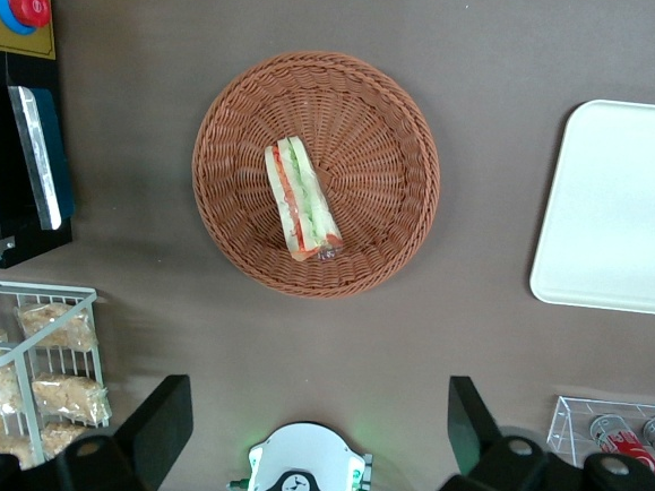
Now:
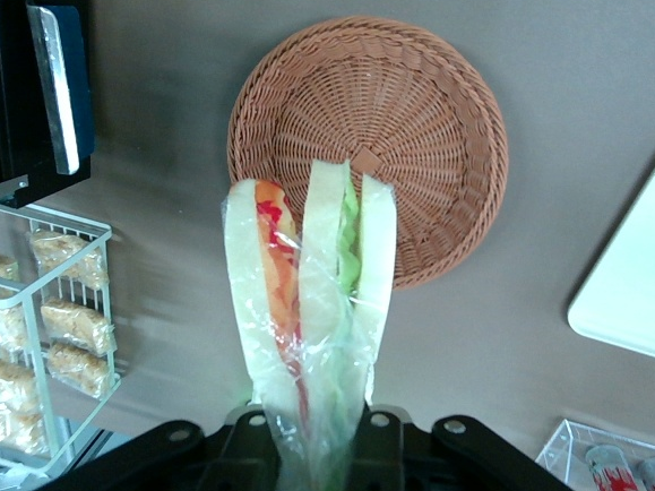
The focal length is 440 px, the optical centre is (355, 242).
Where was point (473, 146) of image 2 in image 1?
[406, 146]
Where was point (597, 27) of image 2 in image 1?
[482, 32]
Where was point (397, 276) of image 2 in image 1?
[365, 276]
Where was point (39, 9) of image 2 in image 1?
[18, 88]
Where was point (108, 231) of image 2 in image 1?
[92, 293]
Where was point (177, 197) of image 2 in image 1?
[154, 247]
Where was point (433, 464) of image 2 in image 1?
on the gripper
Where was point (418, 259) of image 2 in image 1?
[381, 257]
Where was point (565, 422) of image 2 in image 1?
[560, 399]
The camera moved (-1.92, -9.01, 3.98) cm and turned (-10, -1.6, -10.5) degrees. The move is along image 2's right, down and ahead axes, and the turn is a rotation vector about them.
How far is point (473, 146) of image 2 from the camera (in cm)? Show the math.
In image 1: (406, 146)
Lens distortion: small
With the camera's turn undone = (406, 146) rotated by (10, 1.6, 10.5) degrees = (446, 74)
Shift in y = 74 - 146 = -72 px
Pixels from centre = 74 - 242 = -168 px
Depth = (focal length · move down - pixels from centre · move ahead) / shift = (440 · (-9.01) - (-168) · 3.98) / (-72) = (-3964.4 - (-668.64)) / (-72) = -3295.76 / (-72) = 45.8 cm
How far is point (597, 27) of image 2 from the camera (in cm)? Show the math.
In image 1: (482, 32)
Lens distortion: small
With the camera's turn undone = (482, 32) rotated by (10, 1.6, 10.5) degrees = (557, -42)
Shift in y = -42 - 27 = -69 px
Pixels from centre = -42 - 242 = -284 px
Depth = (focal length · move down - pixels from centre · move ahead) / shift = (440 · (-9.01) - (-284) · 3.98) / (-69) = (-3964.4 - (-1130.32)) / (-69) = -2834.08 / (-69) = 41.1 cm
